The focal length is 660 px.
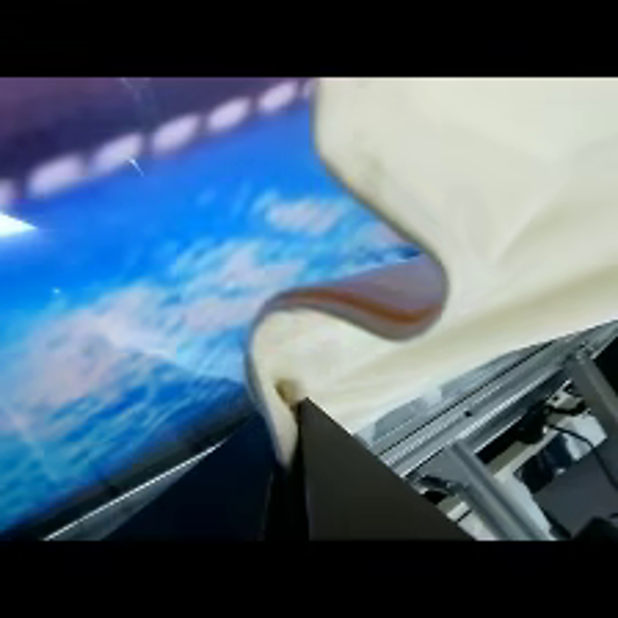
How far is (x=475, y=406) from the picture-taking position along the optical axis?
1.689 feet

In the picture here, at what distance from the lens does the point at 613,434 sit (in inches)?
21.70
